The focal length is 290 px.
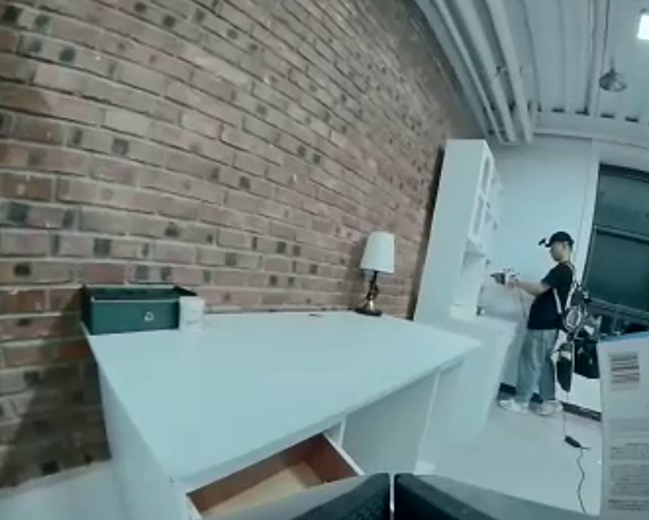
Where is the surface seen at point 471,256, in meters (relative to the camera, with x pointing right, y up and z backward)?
(1.303, 0.077, -2.460)

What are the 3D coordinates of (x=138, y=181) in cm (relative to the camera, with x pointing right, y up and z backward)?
(-48.9, 21.9, -76.7)

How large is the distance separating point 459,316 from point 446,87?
1.733 metres

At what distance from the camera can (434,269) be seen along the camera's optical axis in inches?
76.71

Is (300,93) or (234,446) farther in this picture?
(300,93)

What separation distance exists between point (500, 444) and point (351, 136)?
2072mm

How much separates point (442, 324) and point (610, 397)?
1.861 m

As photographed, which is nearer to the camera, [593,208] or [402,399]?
[402,399]

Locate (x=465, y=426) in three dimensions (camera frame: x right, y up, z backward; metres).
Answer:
(0.918, -1.097, -1.593)

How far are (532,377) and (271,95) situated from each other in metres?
2.643

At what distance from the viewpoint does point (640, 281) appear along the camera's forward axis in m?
2.040

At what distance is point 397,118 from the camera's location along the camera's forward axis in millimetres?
1625

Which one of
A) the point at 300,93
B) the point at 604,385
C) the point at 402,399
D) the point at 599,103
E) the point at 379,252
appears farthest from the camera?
the point at 599,103

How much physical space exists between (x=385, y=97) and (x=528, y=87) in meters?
1.998

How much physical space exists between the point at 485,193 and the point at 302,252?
1531mm

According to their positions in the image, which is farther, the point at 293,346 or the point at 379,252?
the point at 379,252

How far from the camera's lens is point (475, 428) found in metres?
1.550

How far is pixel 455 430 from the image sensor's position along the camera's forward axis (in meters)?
1.629

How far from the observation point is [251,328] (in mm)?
852

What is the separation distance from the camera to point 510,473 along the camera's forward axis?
3.774 feet

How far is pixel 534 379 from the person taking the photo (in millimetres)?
1951

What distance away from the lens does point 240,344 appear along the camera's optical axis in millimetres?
693

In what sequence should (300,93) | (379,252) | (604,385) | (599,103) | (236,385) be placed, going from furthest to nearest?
(599,103), (379,252), (300,93), (236,385), (604,385)
